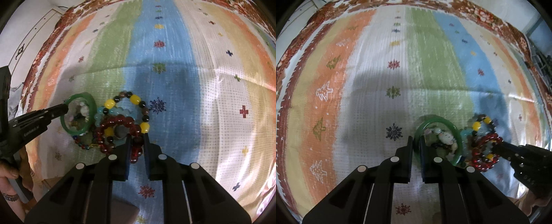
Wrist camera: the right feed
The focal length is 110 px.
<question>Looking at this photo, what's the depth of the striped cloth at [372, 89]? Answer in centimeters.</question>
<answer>It's roughly 14.9cm from the lens.</answer>
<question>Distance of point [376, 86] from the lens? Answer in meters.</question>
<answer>Approximately 0.152m.</answer>
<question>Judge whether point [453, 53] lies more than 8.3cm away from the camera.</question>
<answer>Yes.</answer>
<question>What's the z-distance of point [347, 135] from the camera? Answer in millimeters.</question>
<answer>That's 124mm.</answer>
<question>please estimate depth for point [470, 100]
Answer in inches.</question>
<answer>Somewhere near 6.8in.</answer>
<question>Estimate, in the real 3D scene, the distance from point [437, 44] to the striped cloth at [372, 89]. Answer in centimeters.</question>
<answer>roughly 17.7cm</answer>
